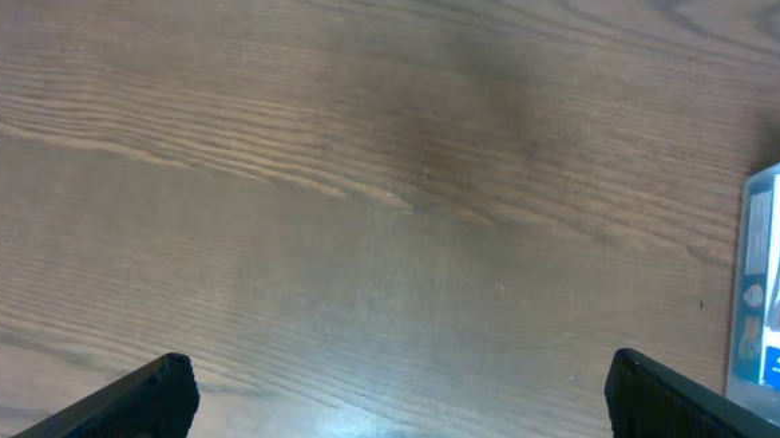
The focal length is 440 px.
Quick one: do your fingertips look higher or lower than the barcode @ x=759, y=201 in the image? Lower
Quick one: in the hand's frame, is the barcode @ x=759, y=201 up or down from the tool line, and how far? Down: 74 mm
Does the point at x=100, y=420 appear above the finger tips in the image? No
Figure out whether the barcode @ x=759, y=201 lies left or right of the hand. Right
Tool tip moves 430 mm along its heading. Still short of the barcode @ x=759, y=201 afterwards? No
